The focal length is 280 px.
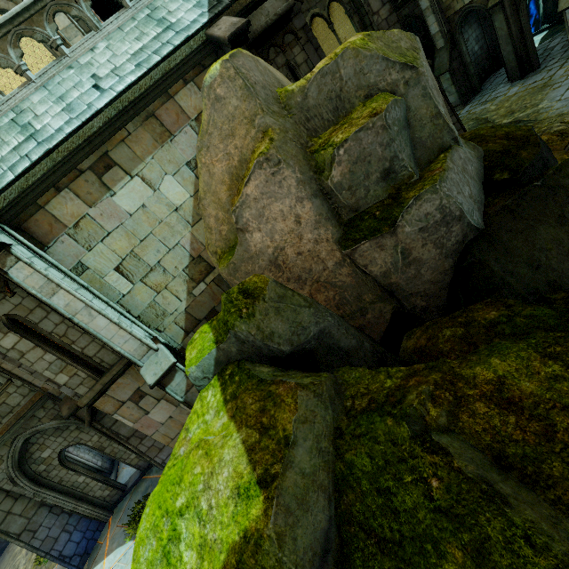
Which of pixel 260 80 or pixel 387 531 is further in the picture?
pixel 260 80

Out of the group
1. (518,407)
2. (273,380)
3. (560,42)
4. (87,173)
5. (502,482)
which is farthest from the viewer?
(560,42)

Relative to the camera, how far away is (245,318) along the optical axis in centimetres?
425

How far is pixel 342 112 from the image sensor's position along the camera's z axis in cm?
539

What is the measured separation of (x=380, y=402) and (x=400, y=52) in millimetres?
6293

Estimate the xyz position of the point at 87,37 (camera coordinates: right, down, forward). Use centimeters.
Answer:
(-472, -591, 682)

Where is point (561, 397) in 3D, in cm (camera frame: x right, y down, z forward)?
(220, 90, 226)

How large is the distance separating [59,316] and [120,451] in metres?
6.41

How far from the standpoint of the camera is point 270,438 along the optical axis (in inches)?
115

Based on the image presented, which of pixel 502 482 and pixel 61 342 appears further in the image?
pixel 61 342

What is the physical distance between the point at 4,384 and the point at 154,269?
5.81m

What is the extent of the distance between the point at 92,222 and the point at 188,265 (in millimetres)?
2399

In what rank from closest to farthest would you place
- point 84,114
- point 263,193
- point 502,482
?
point 502,482, point 263,193, point 84,114

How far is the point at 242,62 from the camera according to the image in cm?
526

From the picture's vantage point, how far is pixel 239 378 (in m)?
3.92

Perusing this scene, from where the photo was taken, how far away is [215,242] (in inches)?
243

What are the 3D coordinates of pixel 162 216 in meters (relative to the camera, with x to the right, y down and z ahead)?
(-3.14, -1.75, 7.32)

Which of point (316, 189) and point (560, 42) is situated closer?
point (316, 189)

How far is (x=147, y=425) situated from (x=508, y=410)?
865cm

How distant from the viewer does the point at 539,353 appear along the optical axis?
2518 mm

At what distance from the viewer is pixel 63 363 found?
7023 mm

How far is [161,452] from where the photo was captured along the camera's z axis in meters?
8.95

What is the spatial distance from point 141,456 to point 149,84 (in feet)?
35.9
